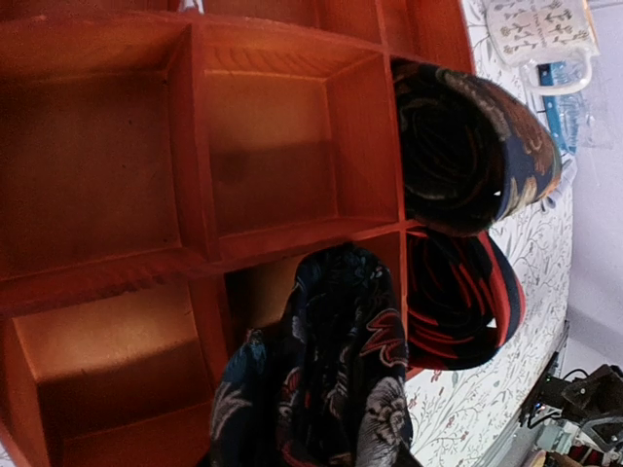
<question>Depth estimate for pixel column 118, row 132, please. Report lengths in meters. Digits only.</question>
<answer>0.117</answer>
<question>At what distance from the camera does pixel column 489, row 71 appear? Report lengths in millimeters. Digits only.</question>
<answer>291</answer>
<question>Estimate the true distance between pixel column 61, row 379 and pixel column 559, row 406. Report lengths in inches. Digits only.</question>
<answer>30.2</answer>
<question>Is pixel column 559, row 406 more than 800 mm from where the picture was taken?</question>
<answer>nope</answer>
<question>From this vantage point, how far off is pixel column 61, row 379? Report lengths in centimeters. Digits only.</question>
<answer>10.8</answer>
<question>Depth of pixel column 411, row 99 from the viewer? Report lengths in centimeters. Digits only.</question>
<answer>14.2</answer>
